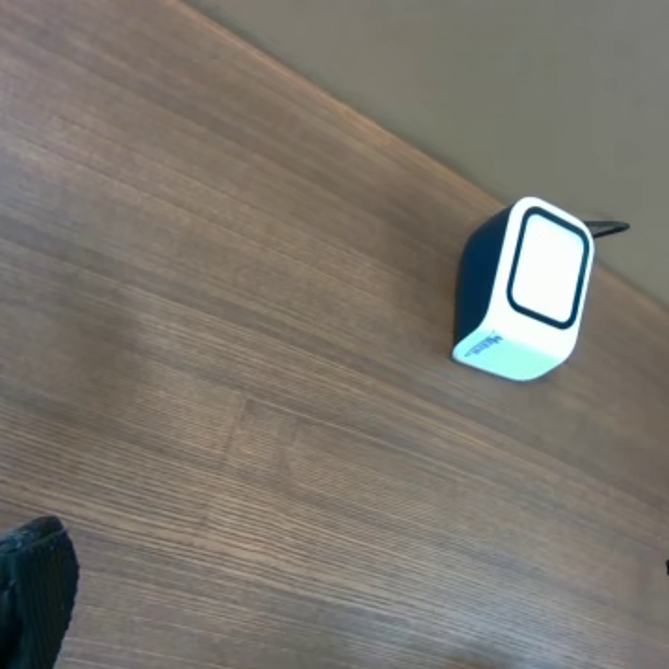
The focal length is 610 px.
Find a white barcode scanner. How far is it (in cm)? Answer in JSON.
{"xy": [530, 249], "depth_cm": 45.6}
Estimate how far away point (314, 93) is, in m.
0.51
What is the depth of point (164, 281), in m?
0.39
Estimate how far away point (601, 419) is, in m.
0.55
